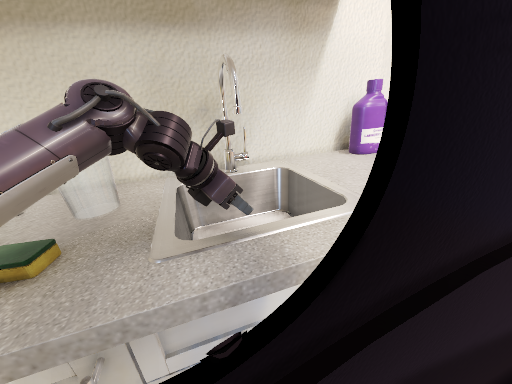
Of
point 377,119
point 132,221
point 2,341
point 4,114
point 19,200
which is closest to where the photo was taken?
point 19,200

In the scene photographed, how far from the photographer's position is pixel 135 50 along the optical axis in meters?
0.656

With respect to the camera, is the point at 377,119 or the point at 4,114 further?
the point at 377,119

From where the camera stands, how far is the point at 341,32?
0.839m

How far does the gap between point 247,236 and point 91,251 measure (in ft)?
0.921

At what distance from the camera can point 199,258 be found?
0.340 meters

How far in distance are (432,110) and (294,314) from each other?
0.066 ft

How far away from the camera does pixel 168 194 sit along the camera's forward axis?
2.029ft

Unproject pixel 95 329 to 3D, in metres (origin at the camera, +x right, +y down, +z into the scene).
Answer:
(-0.183, 0.157, 0.242)

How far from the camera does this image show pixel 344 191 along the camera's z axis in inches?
21.34

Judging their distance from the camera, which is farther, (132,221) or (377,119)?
(377,119)

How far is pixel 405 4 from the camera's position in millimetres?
14

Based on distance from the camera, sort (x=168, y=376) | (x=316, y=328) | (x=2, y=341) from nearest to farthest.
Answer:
(x=316, y=328)
(x=2, y=341)
(x=168, y=376)

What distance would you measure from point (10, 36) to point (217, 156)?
0.634m

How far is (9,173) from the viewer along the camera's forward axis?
0.182m

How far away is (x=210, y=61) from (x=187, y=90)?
126mm

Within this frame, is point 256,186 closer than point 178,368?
No

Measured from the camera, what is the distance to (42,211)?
57.5 centimetres

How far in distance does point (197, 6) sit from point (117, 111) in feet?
2.120

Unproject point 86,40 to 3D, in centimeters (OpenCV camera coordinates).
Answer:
(-49.0, -43.8, 61.4)

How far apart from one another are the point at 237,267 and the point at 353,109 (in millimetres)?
829

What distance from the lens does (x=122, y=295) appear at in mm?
280

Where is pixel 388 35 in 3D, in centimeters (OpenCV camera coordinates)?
(56.5, -66.8, 90.6)
